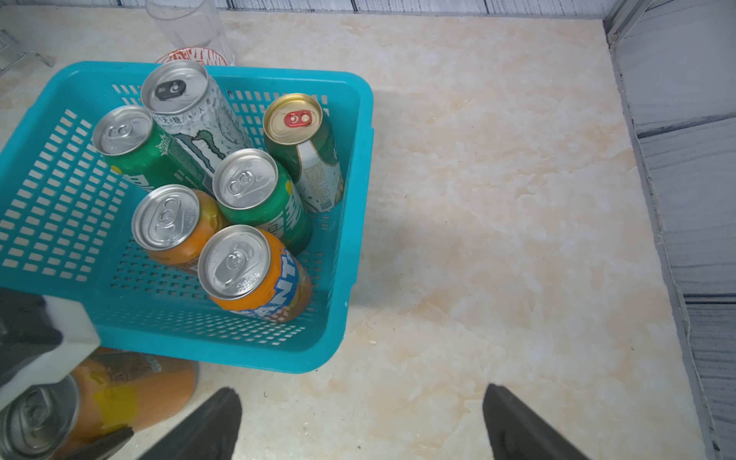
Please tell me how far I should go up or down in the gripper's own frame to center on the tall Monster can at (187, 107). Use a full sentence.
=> The up/down move of the end effector in its own frame that lines it up with the tall Monster can at (187, 107) is 8.7 centimeters up.
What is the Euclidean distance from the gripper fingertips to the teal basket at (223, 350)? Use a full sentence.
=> The straight-line distance between the gripper tips and the teal basket at (223, 350) is 13.2 centimeters.
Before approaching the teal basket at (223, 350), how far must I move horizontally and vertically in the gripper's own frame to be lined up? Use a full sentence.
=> In gripper coordinates, pointing the fingers straight at the teal basket at (223, 350) calls for a shift of 9.9 centimeters left and 5.6 centimeters down.
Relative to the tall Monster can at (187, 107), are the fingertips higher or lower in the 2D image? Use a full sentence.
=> The fingertips are lower in the 2D image.
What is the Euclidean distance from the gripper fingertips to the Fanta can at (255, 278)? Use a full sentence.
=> The straight-line distance between the gripper tips and the Fanta can at (255, 278) is 12.1 centimeters.
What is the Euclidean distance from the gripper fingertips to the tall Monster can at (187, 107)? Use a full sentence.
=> The straight-line distance between the gripper tips and the tall Monster can at (187, 107) is 22.0 centimeters.
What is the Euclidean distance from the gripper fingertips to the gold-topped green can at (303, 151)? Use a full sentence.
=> The straight-line distance between the gripper tips and the gold-topped green can at (303, 151) is 18.8 centimeters.
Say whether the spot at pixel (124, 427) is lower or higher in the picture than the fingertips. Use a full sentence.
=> The spot at pixel (124, 427) is lower in the picture.
